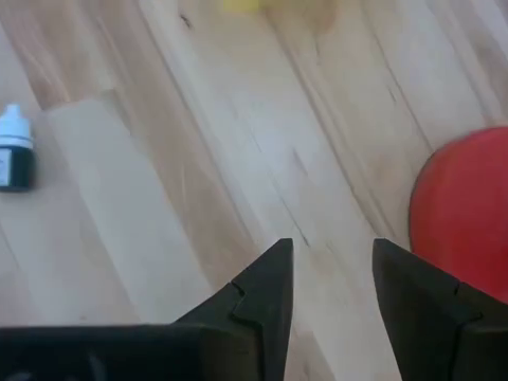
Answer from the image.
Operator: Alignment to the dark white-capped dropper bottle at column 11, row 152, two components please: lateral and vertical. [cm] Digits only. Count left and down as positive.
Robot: [+16.6, -1.2]
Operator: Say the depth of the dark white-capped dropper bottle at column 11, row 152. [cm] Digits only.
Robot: 18.1
